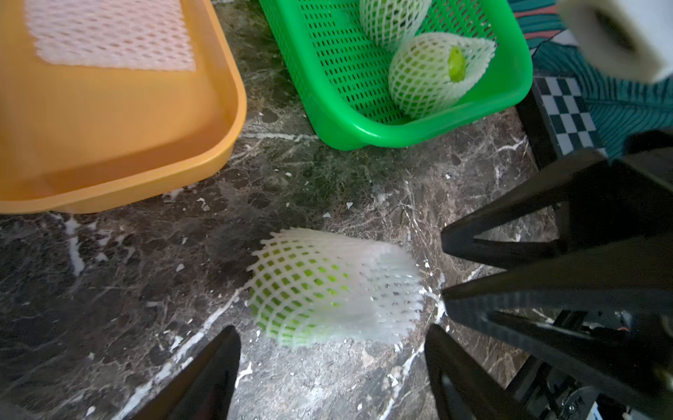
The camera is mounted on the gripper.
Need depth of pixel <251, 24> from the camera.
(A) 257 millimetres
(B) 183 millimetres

(A) 257 millimetres

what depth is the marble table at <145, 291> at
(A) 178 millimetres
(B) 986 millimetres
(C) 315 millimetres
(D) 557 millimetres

(A) 178 millimetres

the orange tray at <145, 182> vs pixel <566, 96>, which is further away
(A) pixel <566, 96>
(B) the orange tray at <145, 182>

(A) pixel <566, 96>

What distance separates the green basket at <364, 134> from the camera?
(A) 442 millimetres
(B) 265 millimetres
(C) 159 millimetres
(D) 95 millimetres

(C) 159 millimetres

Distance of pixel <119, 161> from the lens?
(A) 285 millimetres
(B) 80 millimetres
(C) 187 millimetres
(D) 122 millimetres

(C) 187 millimetres

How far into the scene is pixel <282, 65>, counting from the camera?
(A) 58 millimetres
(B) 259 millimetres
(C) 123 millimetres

(B) 259 millimetres

